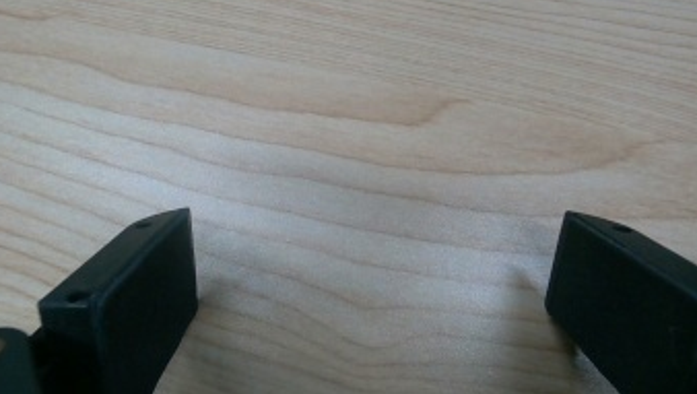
farther from camera: pixel 326,246 than pixel 314,1? Return JSON.
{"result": false}

Does pixel 166,112 sit beyond the 8 cm mark from the camera? Return JSON.
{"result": true}

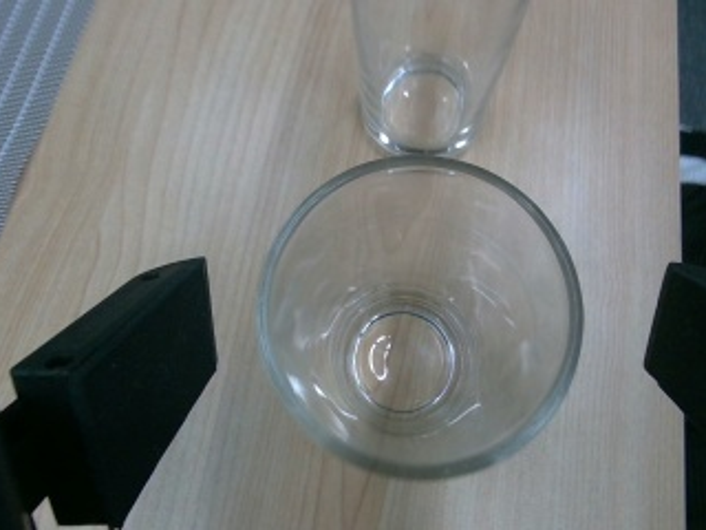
farther from camera: pixel 548,383 than pixel 376,51? Return JSON.
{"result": false}

Does pixel 329,96 sit beyond the 40 cm mark from the camera? Return JSON.
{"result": false}

